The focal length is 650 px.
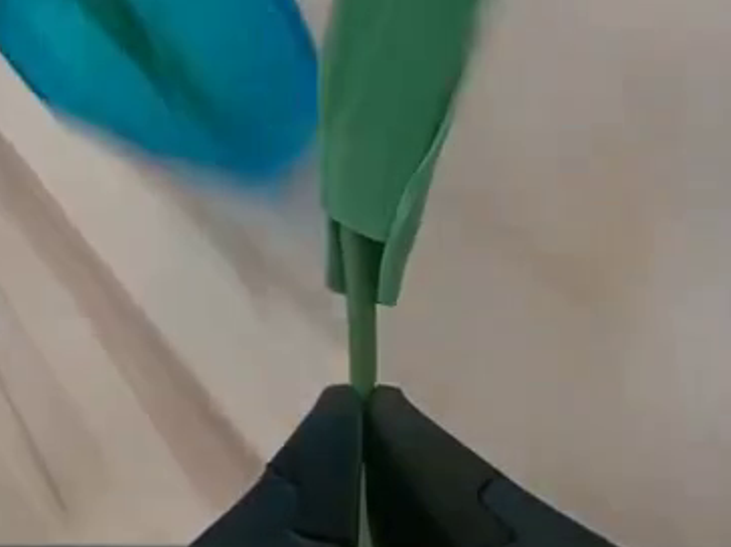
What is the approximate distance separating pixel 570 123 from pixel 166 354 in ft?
0.487

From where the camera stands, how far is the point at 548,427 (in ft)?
0.538

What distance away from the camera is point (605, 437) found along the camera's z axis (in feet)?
0.518

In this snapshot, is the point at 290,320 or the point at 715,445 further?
the point at 290,320

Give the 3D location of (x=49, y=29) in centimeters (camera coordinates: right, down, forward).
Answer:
(-7.6, -5.9, 15.2)

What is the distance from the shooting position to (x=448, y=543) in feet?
0.207

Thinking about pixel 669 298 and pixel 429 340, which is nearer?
pixel 669 298

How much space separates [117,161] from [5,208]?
0.073 metres

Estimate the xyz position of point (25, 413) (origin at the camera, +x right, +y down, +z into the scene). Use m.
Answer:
(-0.137, 0.056, 0.247)

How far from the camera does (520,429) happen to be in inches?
6.55

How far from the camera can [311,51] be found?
0.199 m

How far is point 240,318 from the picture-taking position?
21.4cm

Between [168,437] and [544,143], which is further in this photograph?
[168,437]

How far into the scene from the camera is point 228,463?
0.199 m

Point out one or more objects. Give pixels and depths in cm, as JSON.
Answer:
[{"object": "blue vase", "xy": [139, 33], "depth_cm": 15.6}, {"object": "green leaf", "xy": [397, 73], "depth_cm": 9.6}]

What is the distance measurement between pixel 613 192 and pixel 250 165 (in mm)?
105

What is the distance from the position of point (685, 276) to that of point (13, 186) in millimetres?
279

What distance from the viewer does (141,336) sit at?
9.10 inches
